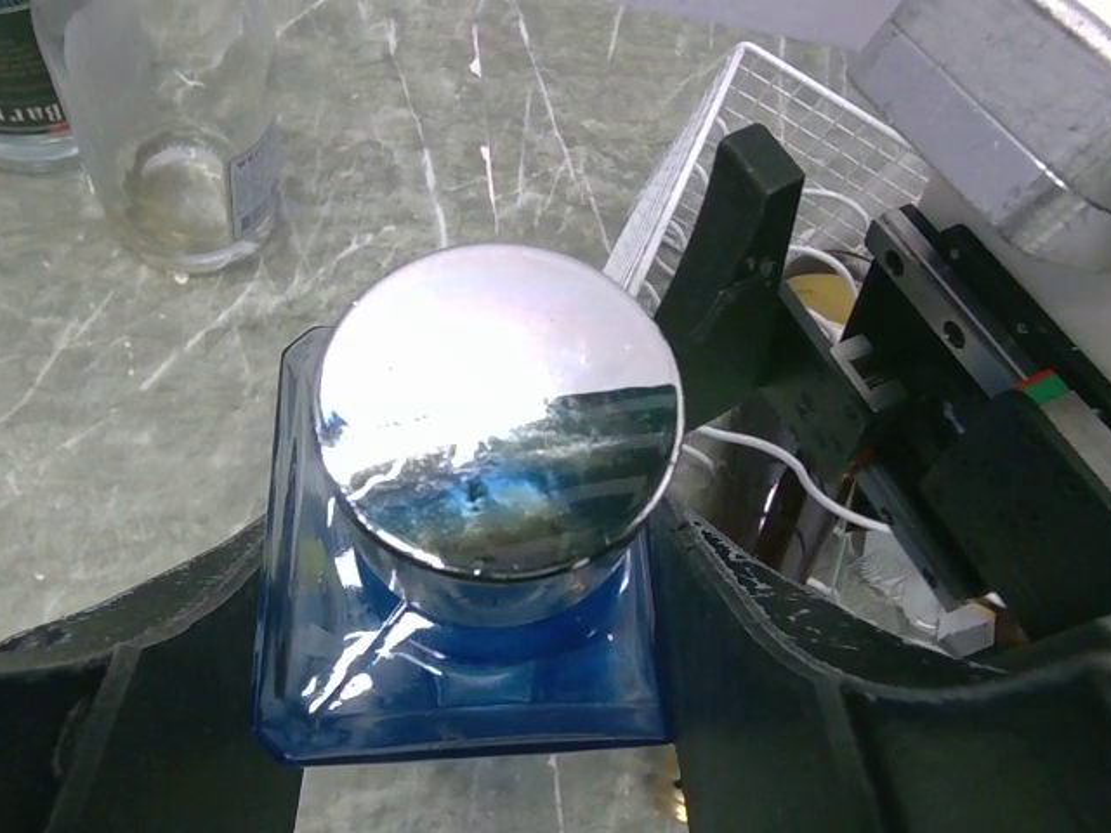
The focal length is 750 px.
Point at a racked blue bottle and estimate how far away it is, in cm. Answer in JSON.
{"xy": [483, 408], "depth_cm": 7.9}
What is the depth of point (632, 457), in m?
0.079
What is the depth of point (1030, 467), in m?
0.135
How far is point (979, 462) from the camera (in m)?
0.148
